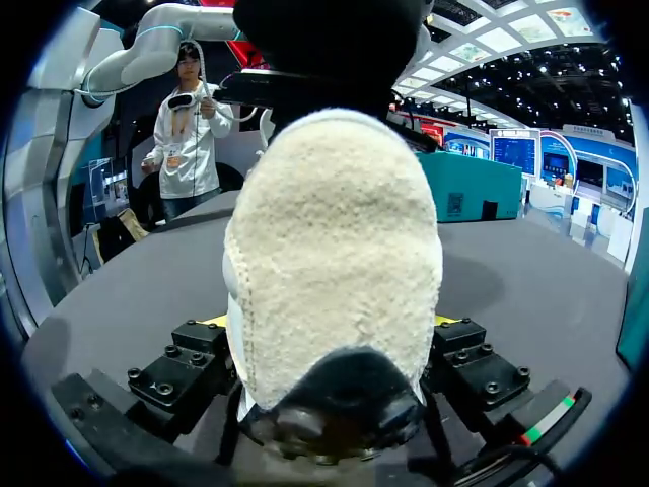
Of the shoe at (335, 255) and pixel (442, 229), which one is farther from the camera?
Pixel (442, 229).

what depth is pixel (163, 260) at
Approximately 24.3 cm.

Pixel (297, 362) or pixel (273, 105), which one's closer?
Pixel (297, 362).

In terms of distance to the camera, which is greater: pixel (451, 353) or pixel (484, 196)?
Pixel (484, 196).

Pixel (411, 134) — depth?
Approximately 10.5 cm.

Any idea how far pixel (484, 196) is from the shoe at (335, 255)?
Approximately 47.7 cm.

